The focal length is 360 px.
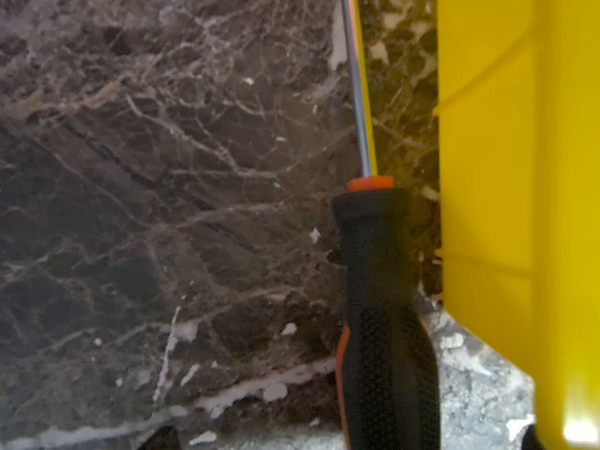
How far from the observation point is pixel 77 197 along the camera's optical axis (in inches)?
4.88

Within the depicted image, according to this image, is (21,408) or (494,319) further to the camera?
(21,408)

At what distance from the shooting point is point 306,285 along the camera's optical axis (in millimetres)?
120

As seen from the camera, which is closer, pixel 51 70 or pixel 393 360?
pixel 393 360

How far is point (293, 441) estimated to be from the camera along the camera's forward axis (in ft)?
0.393

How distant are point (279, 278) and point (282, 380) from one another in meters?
0.032

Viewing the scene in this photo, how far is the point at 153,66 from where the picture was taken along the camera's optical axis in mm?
123

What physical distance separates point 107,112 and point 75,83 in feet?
0.040

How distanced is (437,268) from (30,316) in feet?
0.433

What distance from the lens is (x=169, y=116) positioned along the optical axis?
0.122m

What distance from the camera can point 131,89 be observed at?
0.403 ft

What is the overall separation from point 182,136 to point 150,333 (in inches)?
2.36

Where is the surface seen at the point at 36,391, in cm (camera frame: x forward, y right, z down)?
(12.5, -8.2, 5.0)

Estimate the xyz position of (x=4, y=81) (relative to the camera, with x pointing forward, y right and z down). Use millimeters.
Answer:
(125, -88, -40)

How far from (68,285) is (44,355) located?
0.073 ft

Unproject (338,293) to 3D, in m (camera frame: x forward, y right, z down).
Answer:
(0.119, 0.014, 0.022)

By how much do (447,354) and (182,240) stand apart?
0.096 m

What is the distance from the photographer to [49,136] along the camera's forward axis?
124mm

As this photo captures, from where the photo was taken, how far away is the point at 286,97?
4.74 inches

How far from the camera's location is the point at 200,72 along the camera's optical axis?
12.2cm

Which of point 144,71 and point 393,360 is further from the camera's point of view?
point 144,71
